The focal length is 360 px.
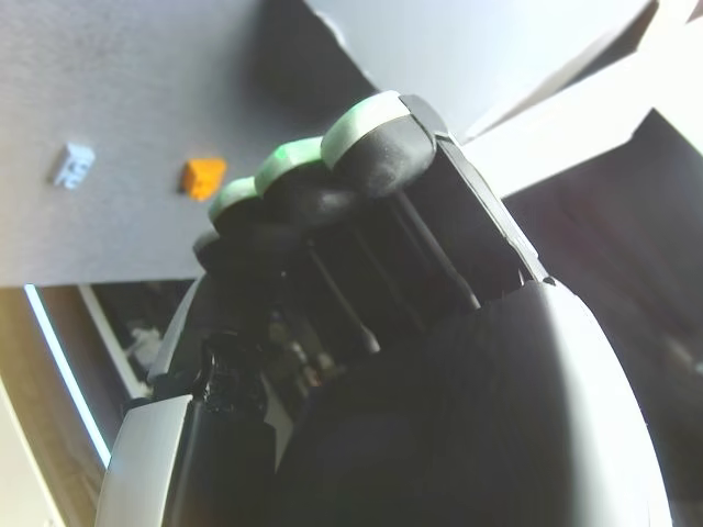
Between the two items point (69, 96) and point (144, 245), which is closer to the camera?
point (69, 96)

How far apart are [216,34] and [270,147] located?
0.428ft

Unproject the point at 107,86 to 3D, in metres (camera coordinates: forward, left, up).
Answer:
(0.223, 0.168, 0.122)

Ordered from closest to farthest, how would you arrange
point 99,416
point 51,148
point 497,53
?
point 497,53 < point 51,148 < point 99,416

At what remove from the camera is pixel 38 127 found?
0.719ft

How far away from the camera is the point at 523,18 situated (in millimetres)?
161

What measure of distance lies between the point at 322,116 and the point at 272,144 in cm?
5.8

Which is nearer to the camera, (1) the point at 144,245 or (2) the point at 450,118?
(2) the point at 450,118

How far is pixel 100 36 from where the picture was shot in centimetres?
19.8

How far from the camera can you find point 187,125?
0.933 feet

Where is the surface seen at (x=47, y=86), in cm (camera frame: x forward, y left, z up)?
(20.2, 18.9, 11.2)

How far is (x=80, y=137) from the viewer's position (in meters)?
0.241

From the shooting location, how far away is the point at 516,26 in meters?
0.162

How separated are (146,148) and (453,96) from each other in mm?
242

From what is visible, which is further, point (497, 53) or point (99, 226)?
point (99, 226)

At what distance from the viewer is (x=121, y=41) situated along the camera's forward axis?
0.206 m

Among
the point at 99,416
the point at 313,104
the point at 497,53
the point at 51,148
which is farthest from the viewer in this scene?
the point at 99,416

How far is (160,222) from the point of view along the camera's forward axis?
0.364 metres

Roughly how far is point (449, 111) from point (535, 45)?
0.045m

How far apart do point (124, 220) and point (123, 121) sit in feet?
0.375

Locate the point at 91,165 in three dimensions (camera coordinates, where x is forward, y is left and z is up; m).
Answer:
(0.264, 0.210, 0.085)

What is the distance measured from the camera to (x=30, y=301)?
0.518 m

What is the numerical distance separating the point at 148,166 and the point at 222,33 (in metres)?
0.125
